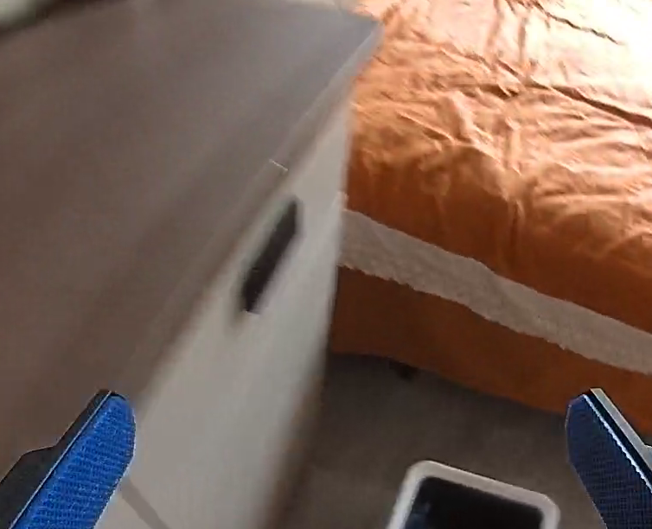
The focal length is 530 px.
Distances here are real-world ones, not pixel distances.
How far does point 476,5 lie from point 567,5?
33.8 cm

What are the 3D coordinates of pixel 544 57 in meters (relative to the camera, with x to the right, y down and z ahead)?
(0.442, -0.421, 0.962)

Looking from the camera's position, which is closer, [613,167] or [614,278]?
[614,278]

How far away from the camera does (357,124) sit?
0.720 m

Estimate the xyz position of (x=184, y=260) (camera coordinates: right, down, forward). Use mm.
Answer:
(-51, -1, 189)

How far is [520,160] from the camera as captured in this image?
0.708m

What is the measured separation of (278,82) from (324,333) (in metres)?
0.402

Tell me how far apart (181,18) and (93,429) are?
1.062 ft

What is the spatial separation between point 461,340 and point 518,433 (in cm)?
32.8

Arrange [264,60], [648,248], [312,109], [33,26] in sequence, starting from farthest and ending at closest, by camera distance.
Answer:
[648,248] → [33,26] → [264,60] → [312,109]

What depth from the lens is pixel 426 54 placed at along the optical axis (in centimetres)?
88.5

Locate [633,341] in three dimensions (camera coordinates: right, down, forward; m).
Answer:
(0.444, 0.114, 0.676)

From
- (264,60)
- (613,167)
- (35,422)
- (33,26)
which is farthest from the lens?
(613,167)

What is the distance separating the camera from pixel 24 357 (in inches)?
6.05

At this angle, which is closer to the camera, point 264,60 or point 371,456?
point 264,60

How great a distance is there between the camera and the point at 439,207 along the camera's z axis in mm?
676

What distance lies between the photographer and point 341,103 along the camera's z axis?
30.4 cm

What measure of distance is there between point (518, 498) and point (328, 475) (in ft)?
1.300

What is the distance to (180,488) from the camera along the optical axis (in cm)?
28.2

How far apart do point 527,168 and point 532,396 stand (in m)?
0.411

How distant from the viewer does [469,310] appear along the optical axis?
2.454 ft

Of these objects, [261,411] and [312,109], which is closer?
[312,109]

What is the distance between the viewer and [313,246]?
1.412 ft
